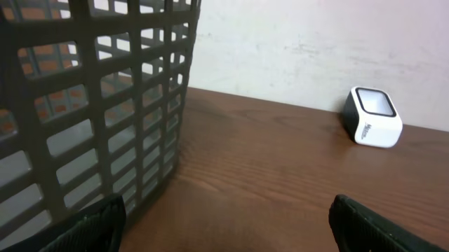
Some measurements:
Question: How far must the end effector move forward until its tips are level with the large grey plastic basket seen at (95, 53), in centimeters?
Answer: 5.4 cm more.

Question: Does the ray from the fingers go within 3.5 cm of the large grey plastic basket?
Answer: no

